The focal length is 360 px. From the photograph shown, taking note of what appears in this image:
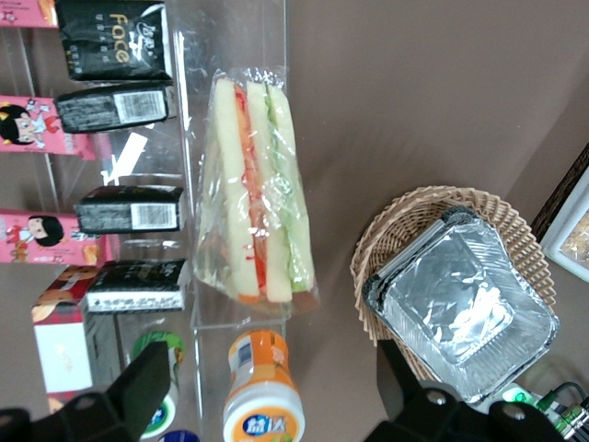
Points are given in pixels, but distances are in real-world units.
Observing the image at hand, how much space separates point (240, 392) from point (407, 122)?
339 mm

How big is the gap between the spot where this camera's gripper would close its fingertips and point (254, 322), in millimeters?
167

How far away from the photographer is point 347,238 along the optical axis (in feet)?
1.49

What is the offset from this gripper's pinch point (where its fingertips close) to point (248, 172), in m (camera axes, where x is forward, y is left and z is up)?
(0.044, 0.019, 0.081)

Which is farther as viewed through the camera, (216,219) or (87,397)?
(216,219)

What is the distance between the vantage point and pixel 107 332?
0.36 m

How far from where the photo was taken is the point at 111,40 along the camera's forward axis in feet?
0.81

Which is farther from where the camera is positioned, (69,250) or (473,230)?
(473,230)

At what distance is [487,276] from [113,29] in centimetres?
46.3

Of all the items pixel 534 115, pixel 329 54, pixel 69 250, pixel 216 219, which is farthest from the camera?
pixel 534 115

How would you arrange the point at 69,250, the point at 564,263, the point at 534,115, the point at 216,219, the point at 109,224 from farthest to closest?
1. the point at 564,263
2. the point at 534,115
3. the point at 69,250
4. the point at 109,224
5. the point at 216,219

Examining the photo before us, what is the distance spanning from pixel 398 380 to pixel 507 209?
365 mm

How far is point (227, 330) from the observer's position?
1.030 ft

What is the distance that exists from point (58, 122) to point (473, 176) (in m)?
0.46

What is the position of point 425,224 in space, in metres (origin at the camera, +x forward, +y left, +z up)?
(0.450, -0.161, -0.003)

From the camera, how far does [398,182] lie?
0.44 metres

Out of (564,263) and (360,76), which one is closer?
(360,76)

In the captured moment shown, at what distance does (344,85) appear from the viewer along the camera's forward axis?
396 millimetres

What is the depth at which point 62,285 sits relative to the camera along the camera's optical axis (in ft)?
1.11

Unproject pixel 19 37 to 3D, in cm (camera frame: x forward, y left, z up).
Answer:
(33.9, 26.8, 17.7)

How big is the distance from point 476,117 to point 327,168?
194 millimetres

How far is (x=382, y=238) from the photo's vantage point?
0.45 metres

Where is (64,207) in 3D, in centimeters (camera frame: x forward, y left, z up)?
(39.2, 26.0, 1.5)

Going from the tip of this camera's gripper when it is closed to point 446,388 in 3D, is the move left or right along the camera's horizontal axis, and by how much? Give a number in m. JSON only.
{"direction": "right", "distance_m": 0.052}

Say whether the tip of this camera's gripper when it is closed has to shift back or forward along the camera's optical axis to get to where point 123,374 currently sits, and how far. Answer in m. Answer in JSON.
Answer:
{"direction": "back", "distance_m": 0.044}

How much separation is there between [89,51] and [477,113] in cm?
40.7

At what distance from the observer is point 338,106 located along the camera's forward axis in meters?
0.40
